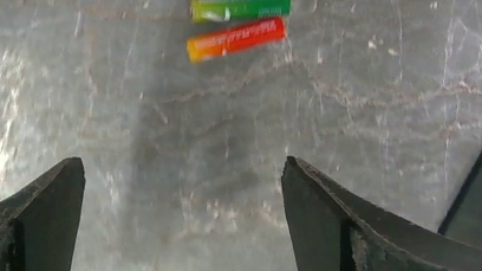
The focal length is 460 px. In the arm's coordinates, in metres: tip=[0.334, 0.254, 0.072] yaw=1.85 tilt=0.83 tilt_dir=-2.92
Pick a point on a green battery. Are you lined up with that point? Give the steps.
Green battery: at (265, 5)
Going straight down, the gripper lands at: (173, 146)
Offset right in the image ≈ 0.039 m
Offset up in the image ≈ 0.061 m
Image right, in the arm's axes = (cos(yaw), sin(yaw)) = (cos(1.85), sin(1.85)) = (-0.276, 0.961)
Image up, in the arm's axes = (-sin(yaw), cos(yaw)) = (-0.961, -0.276)
Move = offset right · image right + offset up · image up = 0.039 · (-0.276, 0.961) + 0.061 · (-0.961, -0.276) = (-0.069, 0.021) m
Target = tip + move = (0.334, 0.254) + (-0.069, 0.021) = (0.265, 0.275) m
Length of the move = √((-0.069)² + 0.021²) = 0.072 m
Lined up (within 0.02 m)? 0.072 ≥ 0.02, so no
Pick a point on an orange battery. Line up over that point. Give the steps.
Orange battery: at (217, 44)
Going straight down, the gripper lands at: (173, 146)
Offset right in the image ≈ 0.019 m
Offset up in the image ≈ 0.044 m
Image right, in the arm's axes = (cos(yaw), sin(yaw)) = (cos(1.85), sin(1.85)) = (-0.276, 0.961)
Image up, in the arm's axes = (-sin(yaw), cos(yaw)) = (-0.961, -0.276)
Move = offset right · image right + offset up · image up = 0.019 · (-0.276, 0.961) + 0.044 · (-0.961, -0.276) = (-0.048, 0.006) m
Target = tip + move = (0.334, 0.254) + (-0.048, 0.006) = (0.286, 0.260) m
Length of the move = √((-0.048)² + 0.006²) = 0.048 m
Already lined up (within 0.02 m)? 0.048 ≥ 0.02, so no
